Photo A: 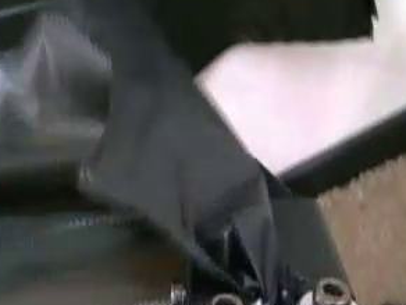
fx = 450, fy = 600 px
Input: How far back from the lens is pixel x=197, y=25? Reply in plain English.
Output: 372 mm from the camera.
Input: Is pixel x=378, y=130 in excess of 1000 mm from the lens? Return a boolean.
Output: false
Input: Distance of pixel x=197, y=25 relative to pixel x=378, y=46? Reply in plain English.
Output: Around 174 mm, point to point.
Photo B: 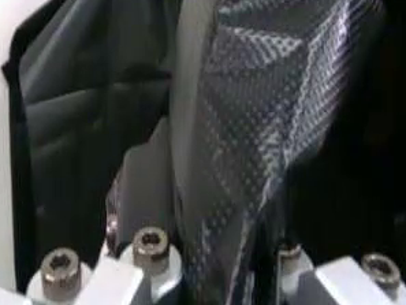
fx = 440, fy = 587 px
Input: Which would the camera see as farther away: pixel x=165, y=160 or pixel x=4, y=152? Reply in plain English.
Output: Pixel x=4, y=152 is more distant.
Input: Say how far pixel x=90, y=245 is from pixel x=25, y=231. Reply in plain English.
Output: They're about 55 mm apart.
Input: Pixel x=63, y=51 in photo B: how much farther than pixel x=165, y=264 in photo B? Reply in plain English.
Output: About 223 mm further away.
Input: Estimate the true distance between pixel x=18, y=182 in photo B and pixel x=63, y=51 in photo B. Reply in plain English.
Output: Approximately 100 mm.
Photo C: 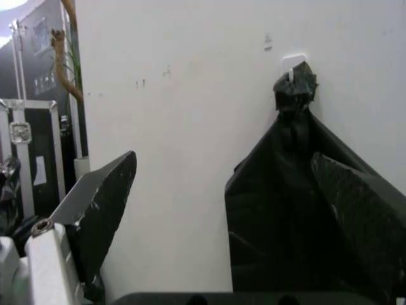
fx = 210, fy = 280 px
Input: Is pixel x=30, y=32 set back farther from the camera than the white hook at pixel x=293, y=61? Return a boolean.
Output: true
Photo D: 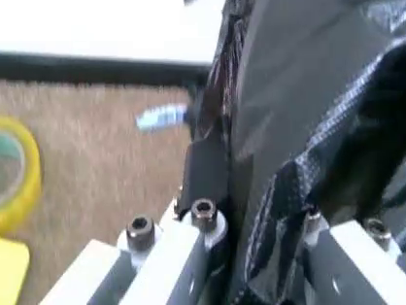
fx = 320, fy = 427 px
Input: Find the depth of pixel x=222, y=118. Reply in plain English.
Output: 121 mm or so.
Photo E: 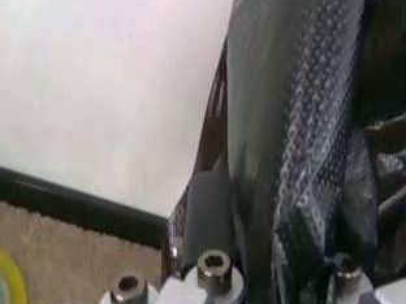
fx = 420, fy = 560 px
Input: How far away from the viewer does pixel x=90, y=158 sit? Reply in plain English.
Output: Depth: 512 mm.
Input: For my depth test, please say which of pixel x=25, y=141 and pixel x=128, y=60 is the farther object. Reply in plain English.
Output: Pixel x=25, y=141 is further away.
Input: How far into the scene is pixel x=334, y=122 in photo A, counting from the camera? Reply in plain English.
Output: Estimated at 470 mm.
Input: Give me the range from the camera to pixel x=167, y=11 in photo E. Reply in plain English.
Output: 395 mm or so.
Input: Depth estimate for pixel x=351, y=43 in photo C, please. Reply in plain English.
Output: That's 359 mm.
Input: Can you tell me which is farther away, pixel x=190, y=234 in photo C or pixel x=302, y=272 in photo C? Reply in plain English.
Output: Pixel x=190, y=234 in photo C, it's more distant.
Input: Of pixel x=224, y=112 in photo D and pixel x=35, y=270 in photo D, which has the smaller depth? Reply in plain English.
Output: Pixel x=224, y=112 in photo D is the nearer one.
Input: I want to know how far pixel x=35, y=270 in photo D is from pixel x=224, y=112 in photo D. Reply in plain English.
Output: About 403 mm, straight-line.
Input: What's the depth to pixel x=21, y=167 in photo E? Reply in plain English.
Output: 525 mm from the camera.
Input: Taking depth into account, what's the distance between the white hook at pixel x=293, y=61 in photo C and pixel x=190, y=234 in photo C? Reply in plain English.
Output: Around 408 mm.
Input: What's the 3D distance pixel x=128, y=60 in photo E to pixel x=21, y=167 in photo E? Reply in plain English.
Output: The distance is about 196 mm.
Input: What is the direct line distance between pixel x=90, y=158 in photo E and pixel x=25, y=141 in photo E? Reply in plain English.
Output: Around 74 mm.
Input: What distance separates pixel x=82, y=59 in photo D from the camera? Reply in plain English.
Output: 499 mm from the camera.
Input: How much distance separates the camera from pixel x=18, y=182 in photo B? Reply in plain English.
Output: Roughly 360 mm.
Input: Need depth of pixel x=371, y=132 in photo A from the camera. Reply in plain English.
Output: It's roughly 473 mm from the lens.
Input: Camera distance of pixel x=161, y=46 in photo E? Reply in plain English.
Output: About 418 mm.
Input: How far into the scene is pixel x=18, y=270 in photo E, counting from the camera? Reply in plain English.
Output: Looks like 486 mm.
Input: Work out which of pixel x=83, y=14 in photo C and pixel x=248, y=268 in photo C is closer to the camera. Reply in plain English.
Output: I'd say pixel x=248, y=268 in photo C.
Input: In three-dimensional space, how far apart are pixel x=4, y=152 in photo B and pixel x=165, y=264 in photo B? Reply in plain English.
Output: Estimated: 295 mm.
